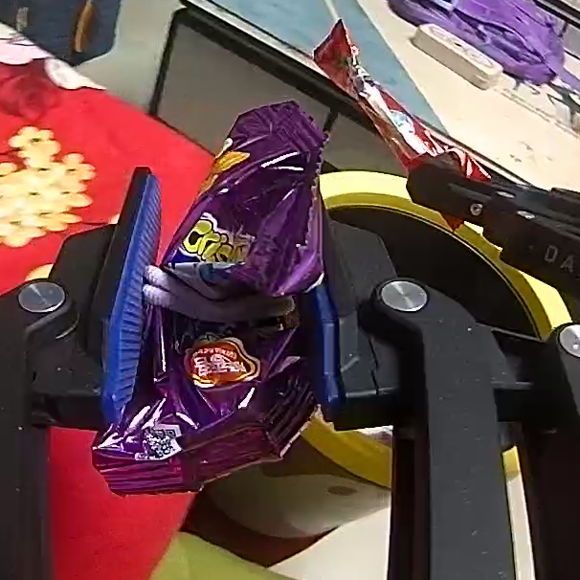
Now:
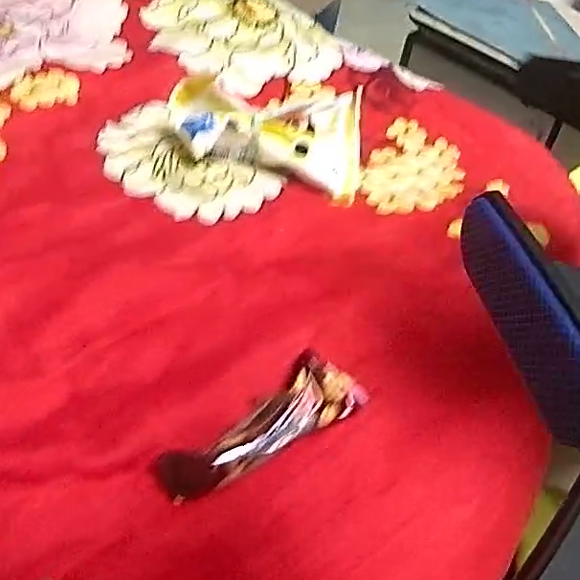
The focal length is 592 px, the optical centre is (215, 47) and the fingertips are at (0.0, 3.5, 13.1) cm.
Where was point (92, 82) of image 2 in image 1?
out of view
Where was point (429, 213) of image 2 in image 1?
[18, 249]
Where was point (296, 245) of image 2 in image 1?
out of view
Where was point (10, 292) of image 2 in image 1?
out of view
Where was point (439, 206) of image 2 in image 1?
[36, 240]
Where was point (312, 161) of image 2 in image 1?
out of view
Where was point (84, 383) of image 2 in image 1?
out of view
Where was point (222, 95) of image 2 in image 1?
out of view
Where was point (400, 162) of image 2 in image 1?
[14, 180]
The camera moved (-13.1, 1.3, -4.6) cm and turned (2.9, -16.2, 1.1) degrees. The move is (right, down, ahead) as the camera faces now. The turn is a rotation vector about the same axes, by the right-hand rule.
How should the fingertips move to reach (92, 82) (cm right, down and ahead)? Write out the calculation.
Same point in image 1: out of view, so can't triangulate
Depth ≈ 37.9 cm
Right of the camera = (x − centre x) × depth / focal length = (92 − 215) × 37.9 / 592 = -7.9 cm
Down from the camera = (y − centre y) × depth / focal length = (82 − 47) × 37.9 / 592 = 2.2 cm
From the fingertips = (right, down, depth) − fingertips = (-7.9, 2.2, 37.9) − (0.0, 3.5, 13.1) = (-7.9, -1.3, 24.8) cm
Would closing now pinch that exact spot? no
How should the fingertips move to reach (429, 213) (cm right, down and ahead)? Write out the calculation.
Same point in image 1: (18, 249)
Lens distortion: too large to triangulate
Depth ≈ 29.3 cm
Right of the camera ≈ 11.5 cm
Down from the camera ≈ 8.9 cm
From the fingertips = (right, down, depth) − fingertips = (11.5, 8.9, 29.3) − (0.0, 3.5, 13.1) = (11.5, 5.4, 16.2) cm
Would closing now pinch that exact spot? no
